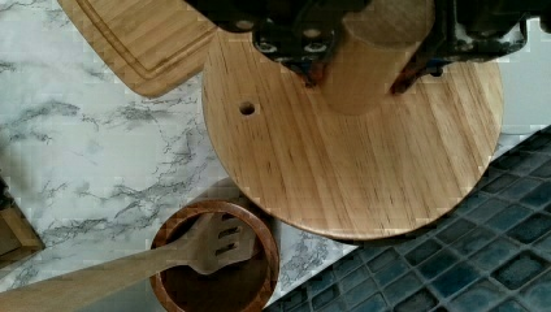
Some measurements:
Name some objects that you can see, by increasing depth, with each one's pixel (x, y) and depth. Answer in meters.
1. brown wooden bowl: [243, 286], 0.322 m
2. slotted wooden spatula: [213, 242], 0.332 m
3. rectangular wooden cutting board: [152, 46], 0.394 m
4. brown wooden object: [18, 239], 0.397 m

